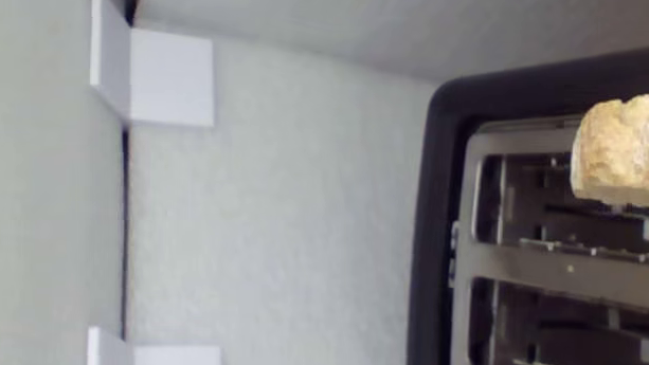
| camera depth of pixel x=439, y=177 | 51.4 cm |
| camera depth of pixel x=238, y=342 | 53.5 cm |
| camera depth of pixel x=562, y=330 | 49.9 cm |
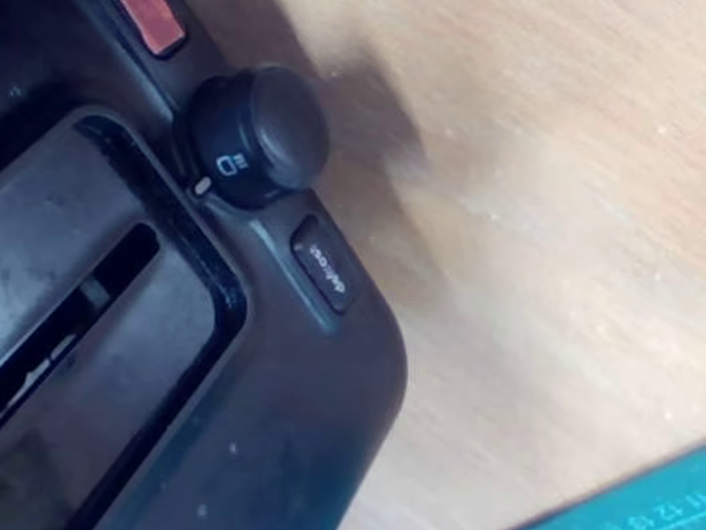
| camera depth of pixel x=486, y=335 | 37.5 cm |
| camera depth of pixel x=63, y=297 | 23.7 cm |
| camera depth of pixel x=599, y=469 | 39.3 cm |
